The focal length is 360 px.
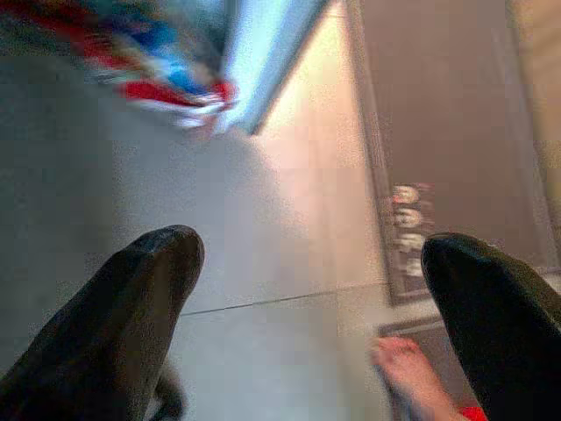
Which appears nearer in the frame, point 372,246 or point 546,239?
point 372,246

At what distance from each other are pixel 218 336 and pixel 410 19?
2.724ft

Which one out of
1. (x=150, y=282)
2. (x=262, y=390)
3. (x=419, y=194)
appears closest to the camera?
(x=150, y=282)

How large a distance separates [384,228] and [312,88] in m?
0.325

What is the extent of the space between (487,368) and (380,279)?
663mm

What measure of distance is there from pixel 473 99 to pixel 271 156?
54.9cm

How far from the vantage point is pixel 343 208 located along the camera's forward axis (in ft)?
2.348

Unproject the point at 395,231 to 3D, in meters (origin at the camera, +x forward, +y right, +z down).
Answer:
(0.746, 0.242, 0.054)

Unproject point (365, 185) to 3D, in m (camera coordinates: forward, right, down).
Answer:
(0.739, 0.177, -0.043)

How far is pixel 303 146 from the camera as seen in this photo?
70.7 cm

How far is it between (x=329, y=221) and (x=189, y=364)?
1.174 feet

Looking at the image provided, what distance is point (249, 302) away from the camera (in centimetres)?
62.5

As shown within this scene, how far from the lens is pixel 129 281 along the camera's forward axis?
6.8 centimetres

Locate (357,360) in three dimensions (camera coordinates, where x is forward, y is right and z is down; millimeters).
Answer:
(660, 142, 286)

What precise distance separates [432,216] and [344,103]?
31.4 centimetres

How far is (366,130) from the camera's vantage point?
0.775m

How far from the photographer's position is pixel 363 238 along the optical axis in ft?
2.351

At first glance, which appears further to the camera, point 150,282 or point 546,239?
point 546,239

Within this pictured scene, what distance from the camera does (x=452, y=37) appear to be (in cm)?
87.6

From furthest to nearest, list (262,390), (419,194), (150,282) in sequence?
1. (419,194)
2. (262,390)
3. (150,282)

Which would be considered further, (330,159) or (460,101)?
(460,101)

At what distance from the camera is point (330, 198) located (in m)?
0.711

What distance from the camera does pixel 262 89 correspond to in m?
0.459
